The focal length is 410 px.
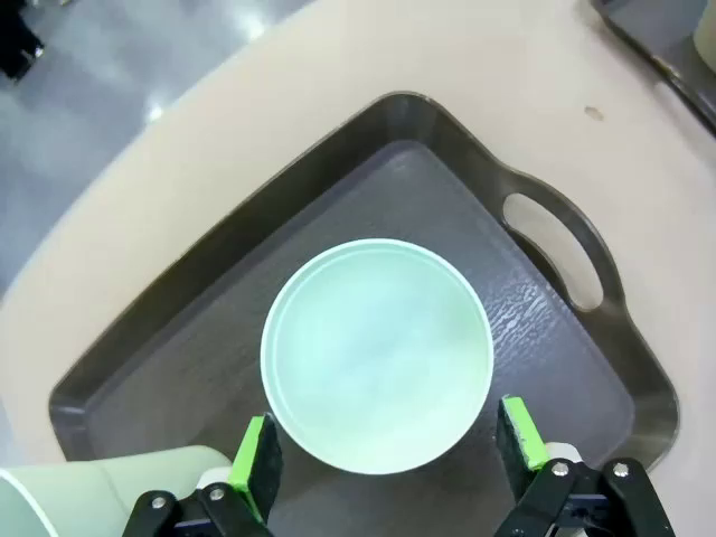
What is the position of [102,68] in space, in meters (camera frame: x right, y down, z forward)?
(-1.250, -1.007, 1.529)

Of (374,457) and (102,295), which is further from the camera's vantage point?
(102,295)

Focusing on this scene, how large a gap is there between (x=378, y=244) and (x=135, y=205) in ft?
0.746

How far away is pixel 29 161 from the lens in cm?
154.4

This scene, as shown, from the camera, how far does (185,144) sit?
0.304 metres

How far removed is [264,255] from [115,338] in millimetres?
130

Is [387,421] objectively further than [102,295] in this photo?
No

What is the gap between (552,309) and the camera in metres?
0.226

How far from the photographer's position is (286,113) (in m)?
0.290

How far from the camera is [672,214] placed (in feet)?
0.727

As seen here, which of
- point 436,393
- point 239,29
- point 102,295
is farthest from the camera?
point 239,29

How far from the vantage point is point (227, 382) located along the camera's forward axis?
25.6cm

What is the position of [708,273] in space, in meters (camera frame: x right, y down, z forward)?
(0.245, -0.001, 0.209)

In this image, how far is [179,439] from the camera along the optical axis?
255 millimetres

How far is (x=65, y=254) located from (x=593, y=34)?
506 mm

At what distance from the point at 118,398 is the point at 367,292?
0.715ft

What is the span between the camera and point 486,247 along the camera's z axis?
0.241m

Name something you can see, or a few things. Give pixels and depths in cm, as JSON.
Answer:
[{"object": "green cup", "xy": [91, 486], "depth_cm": 12.7}, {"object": "bowl", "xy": [377, 351], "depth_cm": 23.2}]
